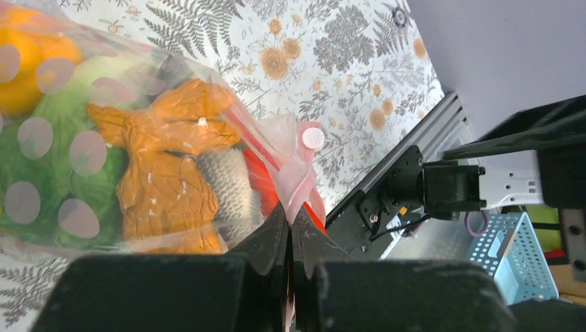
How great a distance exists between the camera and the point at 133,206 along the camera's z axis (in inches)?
7.48

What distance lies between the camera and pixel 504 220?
0.673m

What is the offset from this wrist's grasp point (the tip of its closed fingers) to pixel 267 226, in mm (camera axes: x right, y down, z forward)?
(-8, 2, -43)

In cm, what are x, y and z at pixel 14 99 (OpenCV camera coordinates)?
(-19.4, -4.8, 20.4)

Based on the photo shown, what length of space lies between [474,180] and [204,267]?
461 millimetres

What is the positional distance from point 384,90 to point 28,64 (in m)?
0.505

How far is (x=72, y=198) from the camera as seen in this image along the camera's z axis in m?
0.194

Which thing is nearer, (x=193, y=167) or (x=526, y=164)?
(x=193, y=167)

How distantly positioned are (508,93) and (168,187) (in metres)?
0.706

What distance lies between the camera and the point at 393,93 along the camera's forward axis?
1.870ft

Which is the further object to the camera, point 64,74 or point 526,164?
point 526,164

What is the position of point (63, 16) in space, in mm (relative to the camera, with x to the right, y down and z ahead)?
(-232, -153, 295)

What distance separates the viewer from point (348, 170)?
19.53 inches

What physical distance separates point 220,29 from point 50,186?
279mm

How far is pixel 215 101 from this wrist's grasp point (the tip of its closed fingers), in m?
0.100

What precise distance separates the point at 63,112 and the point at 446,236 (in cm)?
68.0

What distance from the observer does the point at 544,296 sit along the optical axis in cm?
76.7

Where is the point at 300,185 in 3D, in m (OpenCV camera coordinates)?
(0.003, 0.007, 0.134)

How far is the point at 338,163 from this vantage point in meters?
0.485

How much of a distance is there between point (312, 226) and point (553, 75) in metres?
0.684

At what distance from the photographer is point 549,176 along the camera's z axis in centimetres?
17.8

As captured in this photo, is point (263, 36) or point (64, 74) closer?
point (64, 74)

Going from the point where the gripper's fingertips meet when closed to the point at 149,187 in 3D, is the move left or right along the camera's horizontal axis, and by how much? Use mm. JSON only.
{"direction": "left", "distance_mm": 91}

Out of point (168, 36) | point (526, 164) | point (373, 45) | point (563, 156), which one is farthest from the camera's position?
point (373, 45)

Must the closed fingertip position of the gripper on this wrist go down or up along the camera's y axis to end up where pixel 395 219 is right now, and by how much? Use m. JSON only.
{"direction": "down", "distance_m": 0.074}

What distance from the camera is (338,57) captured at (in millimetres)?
497

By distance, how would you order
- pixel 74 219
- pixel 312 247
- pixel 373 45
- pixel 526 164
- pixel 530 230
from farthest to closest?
pixel 530 230 > pixel 373 45 > pixel 526 164 > pixel 74 219 > pixel 312 247
